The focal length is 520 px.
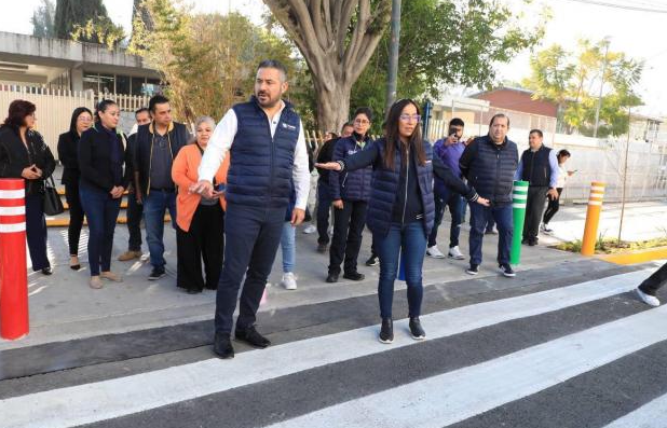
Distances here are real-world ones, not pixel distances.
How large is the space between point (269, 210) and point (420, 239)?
1368 millimetres

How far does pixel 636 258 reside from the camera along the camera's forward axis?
8653mm

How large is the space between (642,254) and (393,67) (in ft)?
17.5

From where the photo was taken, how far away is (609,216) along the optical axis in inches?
568

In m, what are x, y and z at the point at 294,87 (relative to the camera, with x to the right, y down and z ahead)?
(-1.16, -3.72, 15.50)

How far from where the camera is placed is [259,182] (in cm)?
379

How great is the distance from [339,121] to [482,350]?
26.7ft

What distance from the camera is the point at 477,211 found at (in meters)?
6.92

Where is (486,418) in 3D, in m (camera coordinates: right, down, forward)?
(0.94, 1.26, 3.21)

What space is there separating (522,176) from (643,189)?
539 inches

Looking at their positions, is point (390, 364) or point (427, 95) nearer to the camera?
point (390, 364)

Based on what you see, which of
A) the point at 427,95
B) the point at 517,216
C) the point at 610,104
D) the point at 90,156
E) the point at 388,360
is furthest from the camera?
the point at 610,104

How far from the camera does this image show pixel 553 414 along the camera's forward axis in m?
3.32

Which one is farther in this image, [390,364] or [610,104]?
[610,104]

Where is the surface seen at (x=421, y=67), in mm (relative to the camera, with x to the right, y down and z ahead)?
(2723, -4545, 16347)

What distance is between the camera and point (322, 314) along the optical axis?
16.5 ft

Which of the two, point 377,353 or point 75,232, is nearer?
point 377,353

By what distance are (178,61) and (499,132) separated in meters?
9.67

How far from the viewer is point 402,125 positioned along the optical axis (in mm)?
4384

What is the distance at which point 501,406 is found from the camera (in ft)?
11.1

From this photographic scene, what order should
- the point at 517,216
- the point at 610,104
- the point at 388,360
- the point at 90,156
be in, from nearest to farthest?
the point at 388,360, the point at 90,156, the point at 517,216, the point at 610,104

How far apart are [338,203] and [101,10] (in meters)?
28.5

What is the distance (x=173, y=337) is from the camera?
4.18 meters
